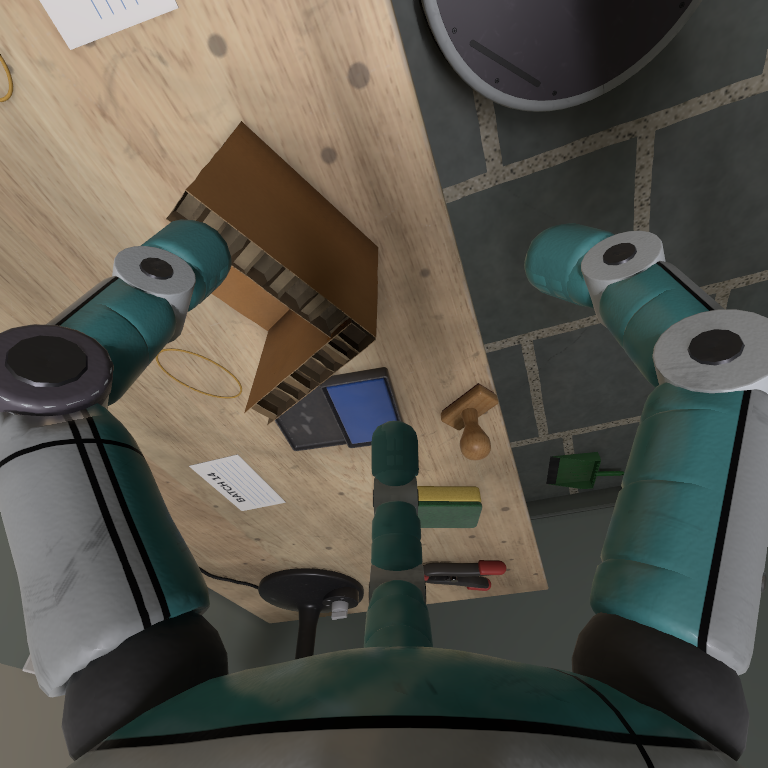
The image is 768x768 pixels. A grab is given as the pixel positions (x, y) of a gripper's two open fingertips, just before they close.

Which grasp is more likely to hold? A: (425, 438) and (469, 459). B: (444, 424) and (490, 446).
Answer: B

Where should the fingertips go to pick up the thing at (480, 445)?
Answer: [[454, 449], [496, 413]]

